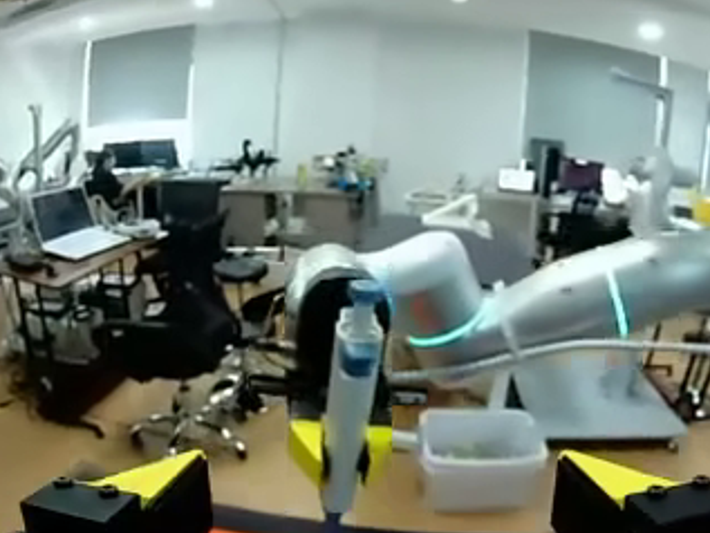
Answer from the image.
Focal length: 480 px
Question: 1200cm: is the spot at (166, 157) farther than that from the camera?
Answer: No

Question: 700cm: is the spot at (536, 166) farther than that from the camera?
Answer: No

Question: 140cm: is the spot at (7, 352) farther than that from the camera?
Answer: Yes

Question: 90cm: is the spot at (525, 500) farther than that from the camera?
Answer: Yes

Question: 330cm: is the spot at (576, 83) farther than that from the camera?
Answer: Yes

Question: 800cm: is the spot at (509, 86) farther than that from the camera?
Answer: No

